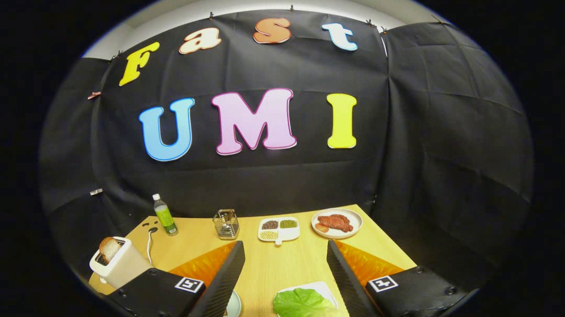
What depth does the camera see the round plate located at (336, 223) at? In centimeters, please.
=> Roughly 57.6 centimeters.
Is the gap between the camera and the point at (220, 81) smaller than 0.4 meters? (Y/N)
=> N.
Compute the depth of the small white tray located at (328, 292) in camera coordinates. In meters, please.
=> Roughly 0.272 meters.
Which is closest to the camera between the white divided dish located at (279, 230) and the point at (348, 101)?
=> The white divided dish located at (279, 230).
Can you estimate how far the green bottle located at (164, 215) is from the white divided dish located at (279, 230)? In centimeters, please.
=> Roughly 49.0 centimeters.
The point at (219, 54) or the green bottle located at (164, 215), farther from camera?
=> The point at (219, 54).
